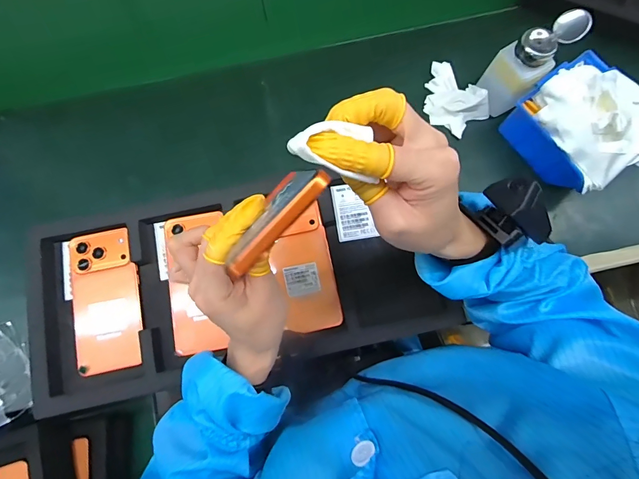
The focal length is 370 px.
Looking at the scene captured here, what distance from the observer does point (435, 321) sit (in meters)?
0.427

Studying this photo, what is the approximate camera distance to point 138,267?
0.437 m

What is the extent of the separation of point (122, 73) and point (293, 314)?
597mm

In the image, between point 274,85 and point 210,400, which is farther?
point 274,85

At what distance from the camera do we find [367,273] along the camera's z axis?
1.454ft

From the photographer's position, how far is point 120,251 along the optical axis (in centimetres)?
43.6

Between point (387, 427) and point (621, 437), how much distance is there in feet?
0.483

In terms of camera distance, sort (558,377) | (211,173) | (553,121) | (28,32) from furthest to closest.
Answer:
(28,32) > (211,173) > (553,121) > (558,377)

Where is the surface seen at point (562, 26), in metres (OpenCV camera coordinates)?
(0.256, -0.224, 0.385)

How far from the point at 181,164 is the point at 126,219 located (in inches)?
3.92

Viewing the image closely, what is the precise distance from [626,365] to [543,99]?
292 millimetres

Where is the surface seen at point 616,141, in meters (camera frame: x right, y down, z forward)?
(0.325, -0.108, 0.400)

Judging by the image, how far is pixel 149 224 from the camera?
0.450 meters

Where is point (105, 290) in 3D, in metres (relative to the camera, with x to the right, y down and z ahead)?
(-0.251, 0.060, 0.429)

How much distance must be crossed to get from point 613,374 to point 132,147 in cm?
56.4

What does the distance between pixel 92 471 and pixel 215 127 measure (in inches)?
21.66

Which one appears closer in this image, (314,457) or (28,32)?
(314,457)

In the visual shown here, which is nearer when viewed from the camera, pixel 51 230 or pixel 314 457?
pixel 314 457

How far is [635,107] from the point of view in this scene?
0.420 m

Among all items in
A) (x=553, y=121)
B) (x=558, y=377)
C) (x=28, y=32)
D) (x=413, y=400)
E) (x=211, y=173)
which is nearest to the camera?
(x=558, y=377)

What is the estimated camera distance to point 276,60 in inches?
19.79

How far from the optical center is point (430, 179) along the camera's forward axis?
214 mm

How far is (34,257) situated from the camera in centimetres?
42.3
